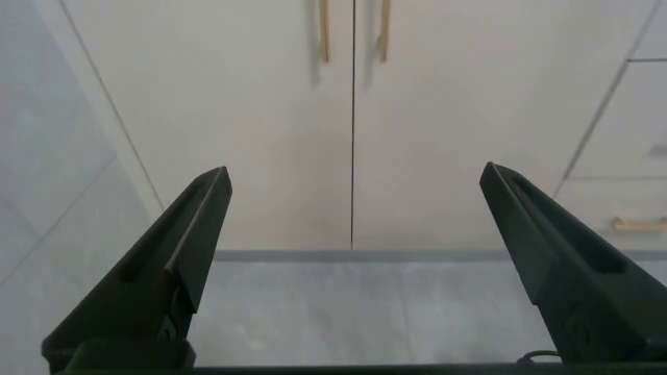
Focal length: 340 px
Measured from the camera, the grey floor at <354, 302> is 0.843 meters away.
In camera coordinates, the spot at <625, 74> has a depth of 0.517 meters.
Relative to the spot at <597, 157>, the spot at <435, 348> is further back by 0.132 meters.
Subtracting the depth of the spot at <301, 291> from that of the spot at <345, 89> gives -0.332 meters.
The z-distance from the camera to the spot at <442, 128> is 0.585 meters.
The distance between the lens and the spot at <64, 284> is 0.506 meters.
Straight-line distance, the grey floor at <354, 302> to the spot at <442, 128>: 0.486 meters.
